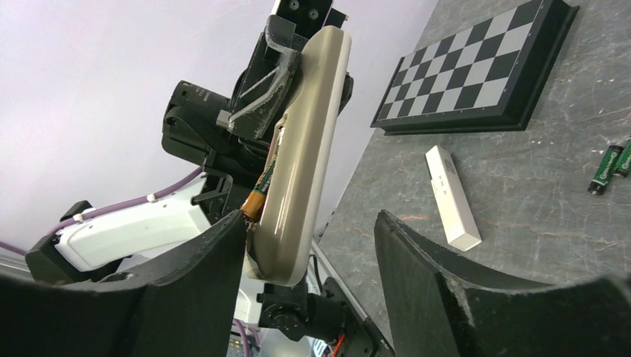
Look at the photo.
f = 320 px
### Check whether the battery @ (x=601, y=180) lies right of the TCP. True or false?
True.

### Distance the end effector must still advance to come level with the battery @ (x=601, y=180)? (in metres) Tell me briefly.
0.085 metres.

